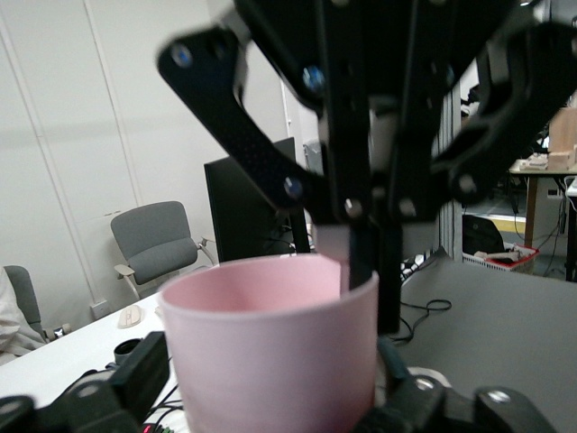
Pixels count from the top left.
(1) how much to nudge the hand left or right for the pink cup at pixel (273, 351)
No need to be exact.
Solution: 5 millimeters right.
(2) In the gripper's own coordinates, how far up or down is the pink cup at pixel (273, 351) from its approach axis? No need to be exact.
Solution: You need 31 millimeters up.
